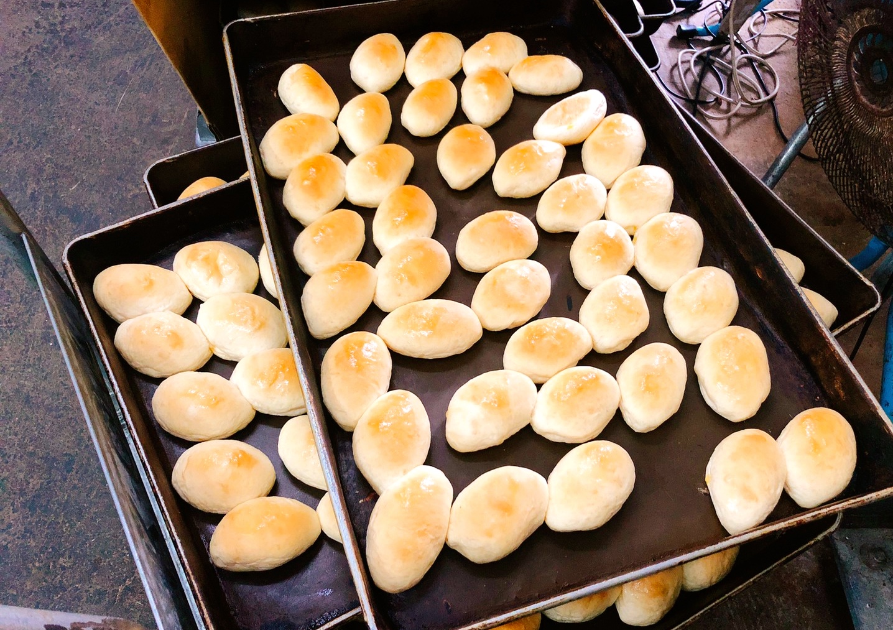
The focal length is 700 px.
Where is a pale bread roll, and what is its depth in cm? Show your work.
Pixel: (263, 534)
Edge pixels: (209, 551), (318, 517)
Span in pixels = sqrt((318 - 209)^2 + (551 - 517)^2) = 114 px
Physical span: about 9.5 cm
Depth = focal length * physical span / span in pixels = 700 * 9.5 / 114 = 58.3 cm
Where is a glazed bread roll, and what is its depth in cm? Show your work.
Pixel: (408, 529)
Edge pixels: (384, 591), (433, 467)
Span in pixels = sqrt((433 - 384)^2 + (591 - 467)^2) = 133 px
Physical span: about 10.1 cm
Depth = focal length * physical span / span in pixels = 700 * 10.1 / 133 = 53.2 cm
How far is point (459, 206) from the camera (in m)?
0.734
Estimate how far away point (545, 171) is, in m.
0.726
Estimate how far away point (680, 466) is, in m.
0.588
